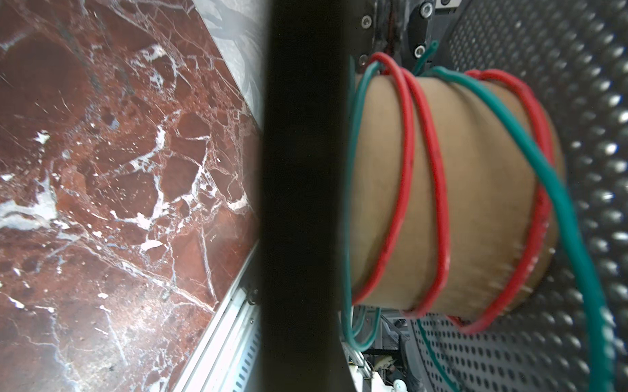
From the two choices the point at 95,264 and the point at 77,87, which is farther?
the point at 77,87

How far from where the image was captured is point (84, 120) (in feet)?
0.948

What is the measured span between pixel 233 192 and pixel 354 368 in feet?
2.435

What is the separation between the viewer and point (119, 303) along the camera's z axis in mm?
280

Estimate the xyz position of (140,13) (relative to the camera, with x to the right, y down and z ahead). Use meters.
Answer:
(-0.292, -0.289, 0.390)

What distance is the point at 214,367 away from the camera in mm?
367

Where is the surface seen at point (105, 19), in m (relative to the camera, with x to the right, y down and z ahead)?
(-0.305, -0.241, 0.338)

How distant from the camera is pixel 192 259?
0.375 metres

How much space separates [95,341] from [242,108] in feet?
1.626

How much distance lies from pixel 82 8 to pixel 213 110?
0.214 metres

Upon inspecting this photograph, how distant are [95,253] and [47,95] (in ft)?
0.583

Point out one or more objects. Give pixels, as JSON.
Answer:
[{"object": "dark band", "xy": [301, 191]}, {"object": "brown core", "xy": [478, 191]}]

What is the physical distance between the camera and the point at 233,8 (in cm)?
56.8

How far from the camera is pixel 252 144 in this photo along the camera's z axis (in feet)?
1.939

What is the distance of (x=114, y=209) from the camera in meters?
0.296

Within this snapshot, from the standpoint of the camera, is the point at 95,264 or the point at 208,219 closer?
the point at 95,264

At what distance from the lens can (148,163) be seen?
1.141ft

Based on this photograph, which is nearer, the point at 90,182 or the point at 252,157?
the point at 90,182
